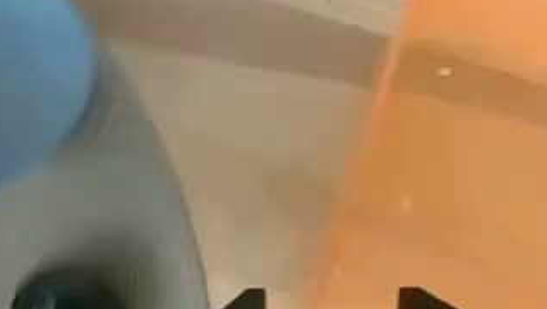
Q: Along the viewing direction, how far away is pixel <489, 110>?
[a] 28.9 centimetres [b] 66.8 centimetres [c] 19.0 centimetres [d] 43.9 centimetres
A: c
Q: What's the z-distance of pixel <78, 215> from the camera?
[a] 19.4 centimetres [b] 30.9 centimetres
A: a
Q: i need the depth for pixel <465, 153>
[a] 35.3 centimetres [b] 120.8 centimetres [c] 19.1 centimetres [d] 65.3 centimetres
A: c
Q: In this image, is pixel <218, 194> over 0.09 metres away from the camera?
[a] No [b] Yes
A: b
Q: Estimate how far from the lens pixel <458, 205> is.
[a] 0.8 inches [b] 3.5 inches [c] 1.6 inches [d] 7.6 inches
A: d
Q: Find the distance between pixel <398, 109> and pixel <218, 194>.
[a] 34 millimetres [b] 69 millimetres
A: b
